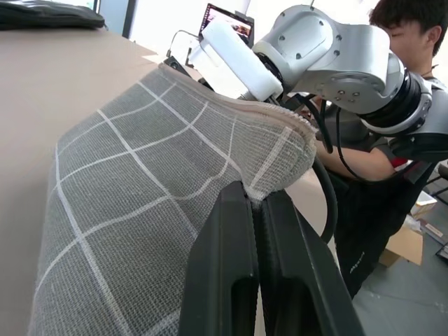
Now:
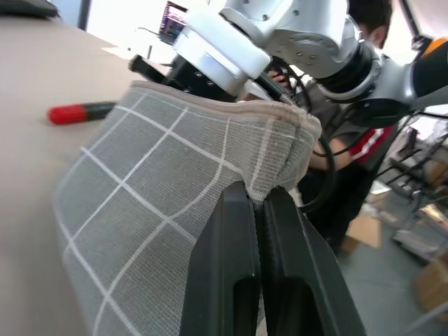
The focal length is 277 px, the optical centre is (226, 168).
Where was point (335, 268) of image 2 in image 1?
on the gripper
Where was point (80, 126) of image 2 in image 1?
hidden
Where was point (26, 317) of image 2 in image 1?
out of view
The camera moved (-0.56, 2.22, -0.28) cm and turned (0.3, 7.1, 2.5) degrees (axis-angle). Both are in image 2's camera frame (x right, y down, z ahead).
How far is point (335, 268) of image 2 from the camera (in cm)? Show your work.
Same point in image 1: it moves with the camera, so can't triangulate
Depth ≈ 6.1 cm
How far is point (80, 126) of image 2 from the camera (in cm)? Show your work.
Same point in image 1: hidden, so can't triangulate
Depth ≈ 28.9 cm
